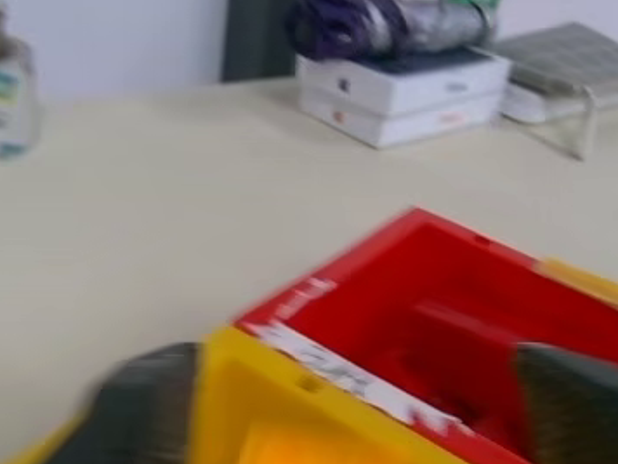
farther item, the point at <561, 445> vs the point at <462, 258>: The point at <462, 258>
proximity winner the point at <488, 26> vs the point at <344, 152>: The point at <344, 152>
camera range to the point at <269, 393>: 19.0 centimeters
